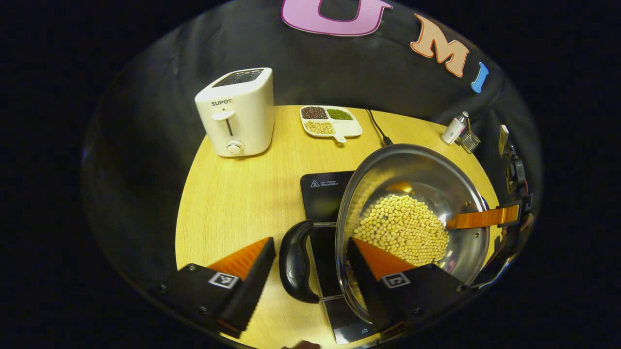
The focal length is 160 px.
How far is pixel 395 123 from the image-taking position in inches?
18.19

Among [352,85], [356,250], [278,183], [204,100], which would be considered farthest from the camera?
[352,85]

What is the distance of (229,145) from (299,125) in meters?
0.19

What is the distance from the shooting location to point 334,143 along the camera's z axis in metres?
0.35

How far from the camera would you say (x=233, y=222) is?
0.21m

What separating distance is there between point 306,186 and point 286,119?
25.3 centimetres

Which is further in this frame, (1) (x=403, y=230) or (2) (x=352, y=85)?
(2) (x=352, y=85)

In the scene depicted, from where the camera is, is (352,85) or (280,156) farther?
(352,85)

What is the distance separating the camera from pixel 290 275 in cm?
10.3

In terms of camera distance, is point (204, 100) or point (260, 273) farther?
point (204, 100)

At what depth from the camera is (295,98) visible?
1.360 ft

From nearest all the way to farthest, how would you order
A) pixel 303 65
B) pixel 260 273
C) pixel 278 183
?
1. pixel 260 273
2. pixel 278 183
3. pixel 303 65

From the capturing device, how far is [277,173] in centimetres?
28.0

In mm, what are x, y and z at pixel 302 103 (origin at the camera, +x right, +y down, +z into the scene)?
(-30, -265, 435)

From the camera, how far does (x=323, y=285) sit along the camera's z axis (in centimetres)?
14.5

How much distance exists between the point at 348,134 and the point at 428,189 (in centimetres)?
23.8

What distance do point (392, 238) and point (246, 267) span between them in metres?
0.17

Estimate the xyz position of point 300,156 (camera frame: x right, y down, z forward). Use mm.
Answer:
(-22, -48, 311)

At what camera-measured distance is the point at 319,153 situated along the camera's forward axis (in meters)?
0.32

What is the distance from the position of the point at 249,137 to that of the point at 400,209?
28.4 cm

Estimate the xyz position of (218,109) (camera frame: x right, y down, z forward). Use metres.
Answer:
(-0.146, -0.122, 0.189)

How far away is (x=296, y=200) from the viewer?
0.822 feet

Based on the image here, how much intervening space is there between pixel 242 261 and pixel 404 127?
0.60 metres
